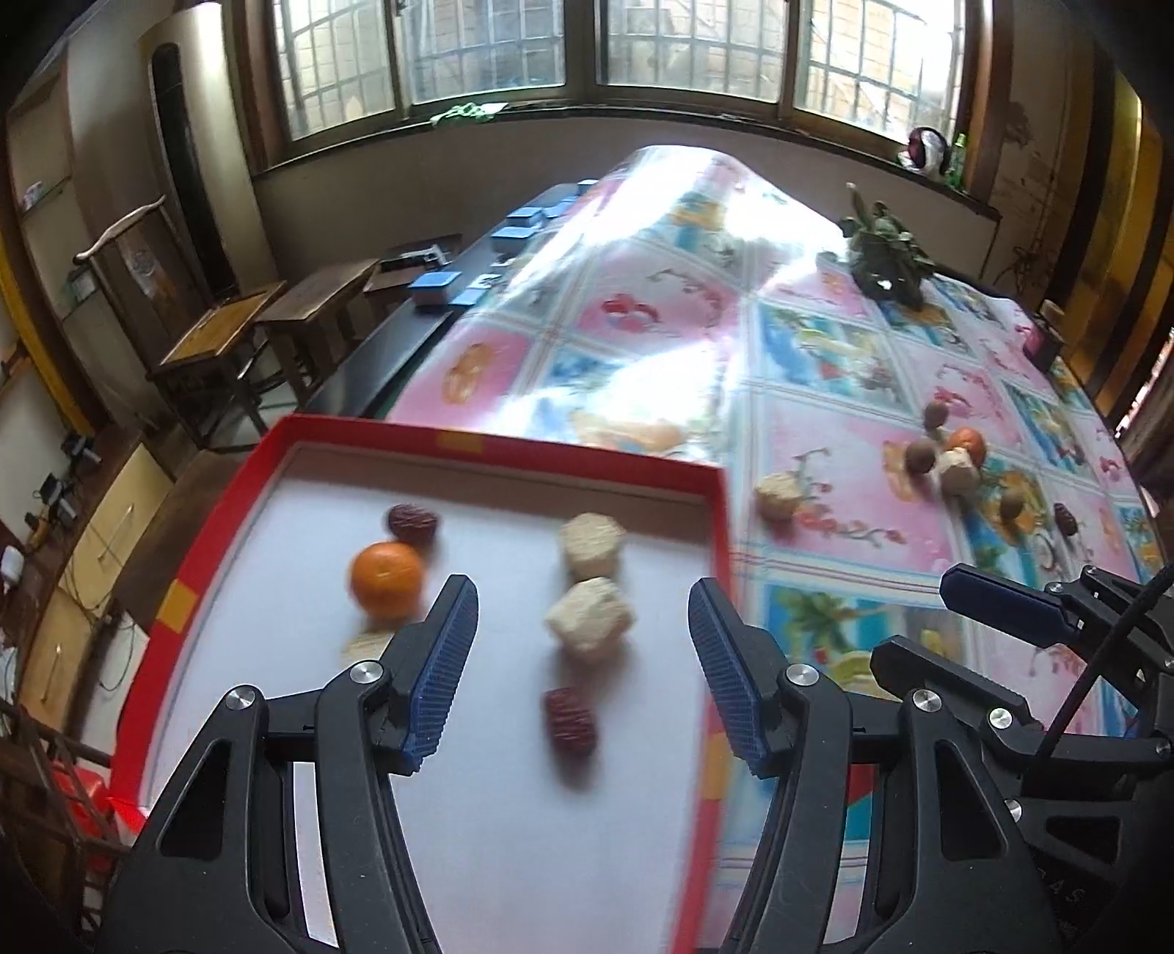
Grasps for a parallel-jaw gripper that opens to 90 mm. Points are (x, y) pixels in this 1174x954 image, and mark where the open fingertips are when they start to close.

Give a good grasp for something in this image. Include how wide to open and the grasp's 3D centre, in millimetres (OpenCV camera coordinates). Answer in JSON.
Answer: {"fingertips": [[523, 736], [619, 710]], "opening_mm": 38, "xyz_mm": [-4, 93, 155]}

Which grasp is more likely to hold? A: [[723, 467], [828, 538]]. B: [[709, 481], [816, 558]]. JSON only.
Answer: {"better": "A", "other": "slips"}

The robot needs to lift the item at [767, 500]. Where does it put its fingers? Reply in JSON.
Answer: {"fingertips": [[737, 483], [811, 522]]}

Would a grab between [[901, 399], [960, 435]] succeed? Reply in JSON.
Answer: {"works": true}

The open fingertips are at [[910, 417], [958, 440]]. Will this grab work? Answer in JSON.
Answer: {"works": false, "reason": "slips"}

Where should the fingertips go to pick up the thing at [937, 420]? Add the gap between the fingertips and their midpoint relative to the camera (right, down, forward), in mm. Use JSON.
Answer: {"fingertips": [[907, 407], [956, 431]], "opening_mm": 51, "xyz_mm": [273, -47, 271]}

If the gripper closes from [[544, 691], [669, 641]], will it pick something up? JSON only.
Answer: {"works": false, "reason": "slips"}

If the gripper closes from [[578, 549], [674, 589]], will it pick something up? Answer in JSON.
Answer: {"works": false, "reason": "misses"}

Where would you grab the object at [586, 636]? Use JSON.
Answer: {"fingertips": [[549, 594], [634, 667]]}

